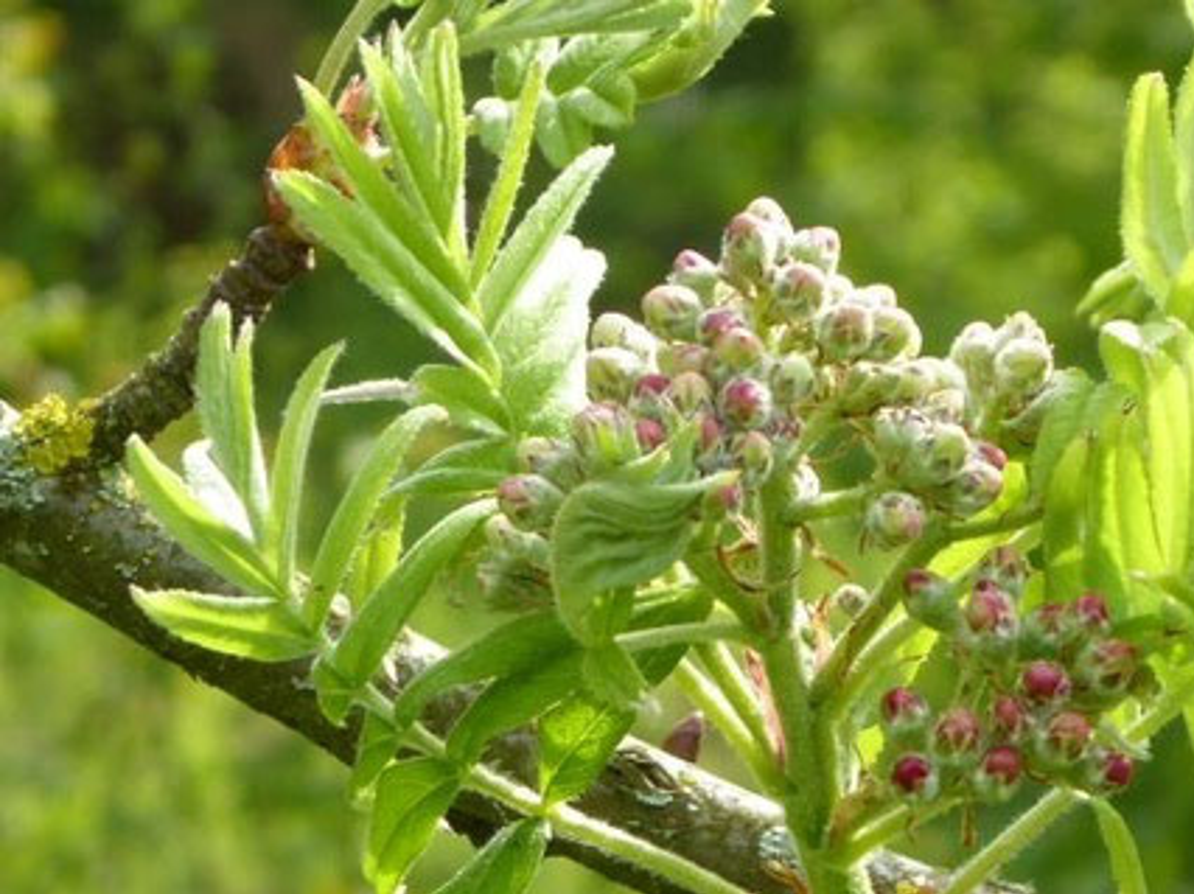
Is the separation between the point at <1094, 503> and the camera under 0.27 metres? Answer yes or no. no
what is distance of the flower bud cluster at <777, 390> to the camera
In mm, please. 446 millimetres
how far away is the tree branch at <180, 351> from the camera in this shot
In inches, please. 21.9 inches
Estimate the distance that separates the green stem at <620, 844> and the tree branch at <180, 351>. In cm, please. 11.9 centimetres
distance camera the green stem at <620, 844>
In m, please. 0.477 metres
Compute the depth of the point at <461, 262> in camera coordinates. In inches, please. 18.6 inches
